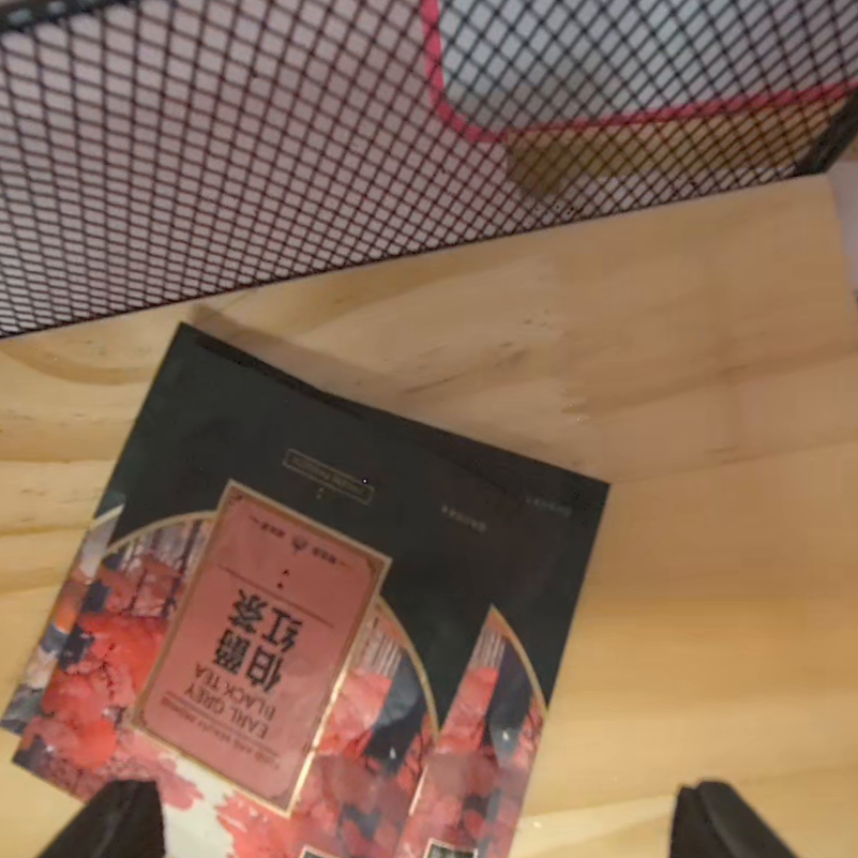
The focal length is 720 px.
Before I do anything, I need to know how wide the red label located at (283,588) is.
3.7 cm
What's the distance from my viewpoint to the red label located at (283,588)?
15.3 cm
